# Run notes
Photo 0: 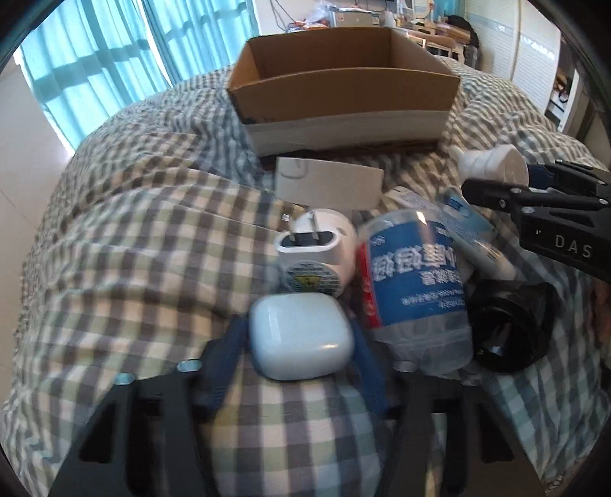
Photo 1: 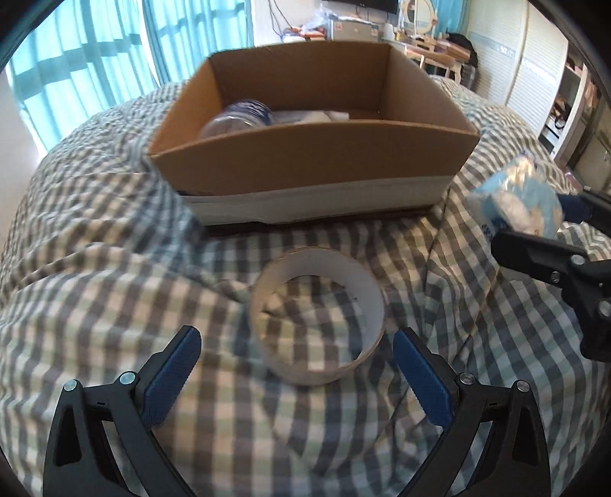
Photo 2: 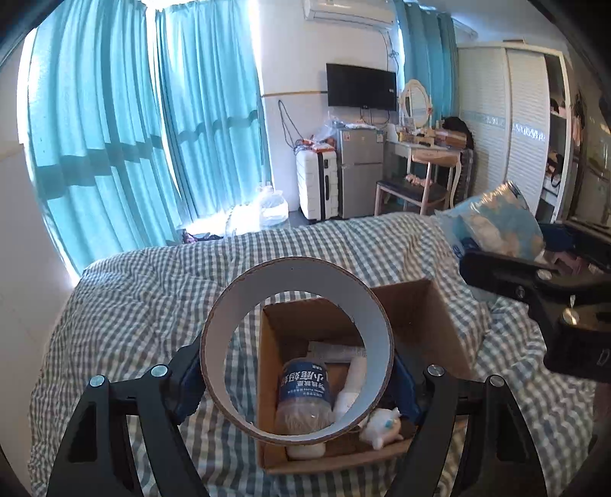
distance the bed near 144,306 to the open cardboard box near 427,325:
500 millimetres
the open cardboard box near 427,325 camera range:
275 millimetres
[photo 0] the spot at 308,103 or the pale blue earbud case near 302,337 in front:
the pale blue earbud case near 302,337
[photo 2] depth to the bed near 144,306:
397 millimetres
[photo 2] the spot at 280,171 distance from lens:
2118 millimetres
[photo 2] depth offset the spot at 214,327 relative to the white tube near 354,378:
-166 millimetres
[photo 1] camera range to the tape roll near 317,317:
153 millimetres
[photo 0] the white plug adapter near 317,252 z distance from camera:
114 millimetres
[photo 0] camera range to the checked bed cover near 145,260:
103 millimetres
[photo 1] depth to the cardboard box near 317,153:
122 millimetres
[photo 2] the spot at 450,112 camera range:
1881 millimetres
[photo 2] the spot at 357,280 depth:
104 millimetres
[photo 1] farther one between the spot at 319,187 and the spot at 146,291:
the spot at 319,187
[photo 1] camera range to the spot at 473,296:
147 millimetres
